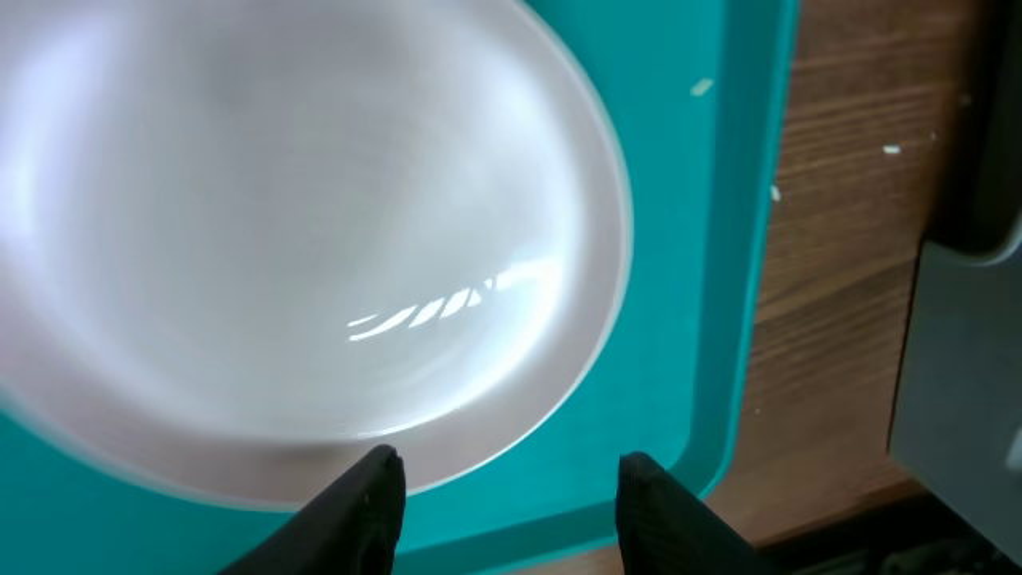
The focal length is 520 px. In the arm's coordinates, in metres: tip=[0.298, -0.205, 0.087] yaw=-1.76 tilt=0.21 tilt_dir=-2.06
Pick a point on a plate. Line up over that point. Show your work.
Plate: at (316, 198)
Where the gripper would land: (455, 258)
Error right in the picture ~ -0.039 m
Error up in the picture ~ 0.023 m
Picture right, in the arm's axes = (cos(yaw), sin(yaw)) = (cos(-1.76), sin(-1.76)) = (-0.188, -0.982)
Picture up, in the arm's axes = (-sin(yaw), cos(yaw)) = (0.982, -0.188)
Move = error right * picture right + error up * picture up = -0.039 * (-0.188, -0.982) + 0.023 * (0.982, -0.188) = (0.030, 0.034) m
Goal = tip + move = (0.298, -0.205) + (0.030, 0.034) = (0.328, -0.171) m
Distance to move = sqrt(0.030**2 + 0.034**2) = 0.045 m
Already lined up (within 0.02 m)? 0.045 >= 0.02, so no
